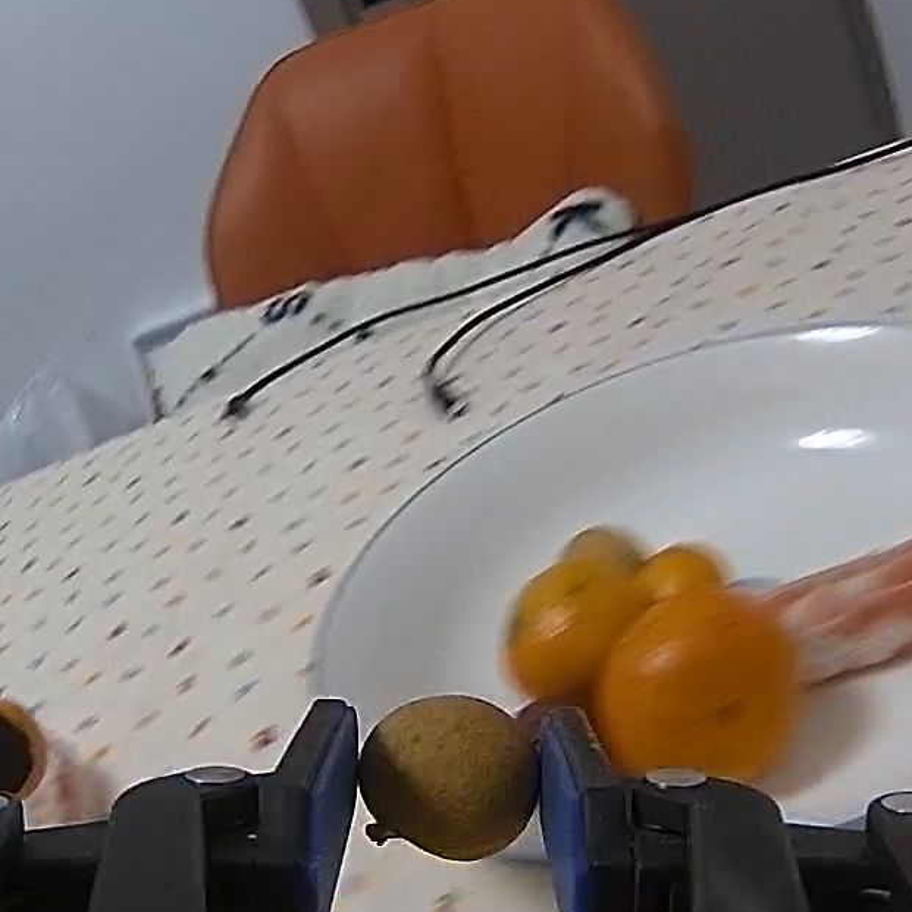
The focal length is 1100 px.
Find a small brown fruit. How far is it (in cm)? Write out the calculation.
Location: (447, 776)
Edges: (449, 695), (449, 859)
Span in pixels = 859 - 695 = 164 px
True span ~ 2.0 cm
Depth = focal length * true span / span in pixels = 1100 * 2.0 / 164 = 13.4 cm
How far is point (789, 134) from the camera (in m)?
1.719
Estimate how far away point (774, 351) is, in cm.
32.2
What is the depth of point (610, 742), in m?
0.221
